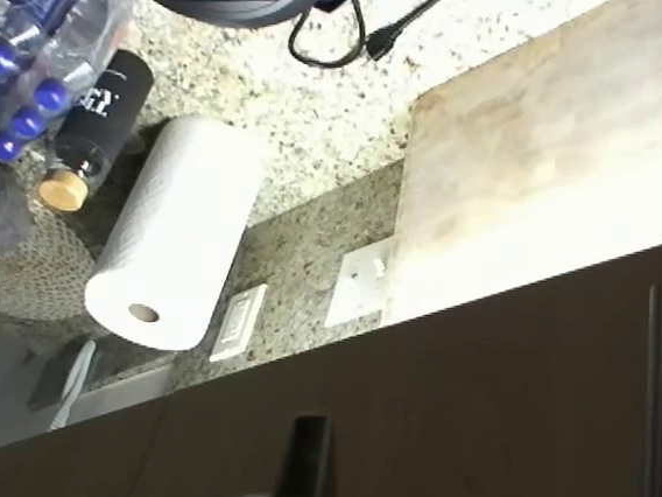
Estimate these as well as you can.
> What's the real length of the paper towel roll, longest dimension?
In the real world, the longest dimension of the paper towel roll is about 32.5 cm.
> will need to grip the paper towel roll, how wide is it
The width of the paper towel roll is 14.9 cm.
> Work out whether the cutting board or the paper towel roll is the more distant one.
Measured from the camera, the farther of the cutting board and the paper towel roll is the paper towel roll.
